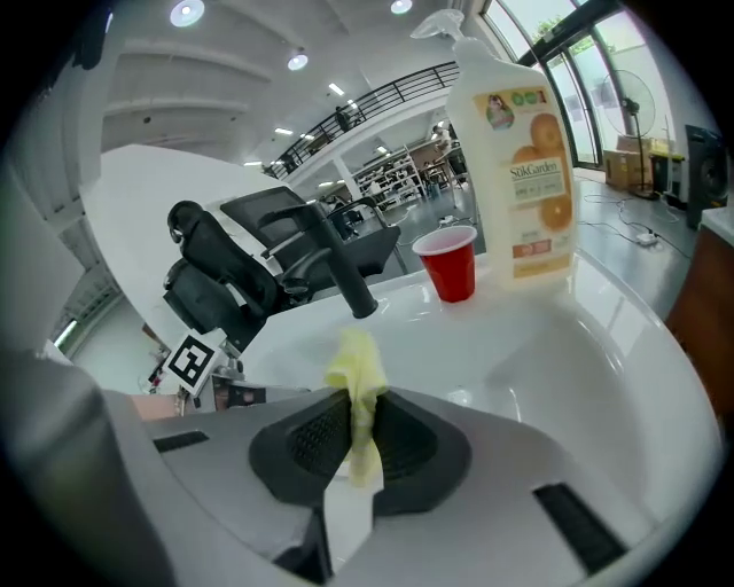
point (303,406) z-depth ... 3 inches
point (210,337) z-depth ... 29 inches
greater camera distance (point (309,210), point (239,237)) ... point (239,237)
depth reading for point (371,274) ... 23 inches
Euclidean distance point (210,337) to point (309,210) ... 40 inches
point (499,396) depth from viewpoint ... 4 inches
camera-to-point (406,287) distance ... 11 inches
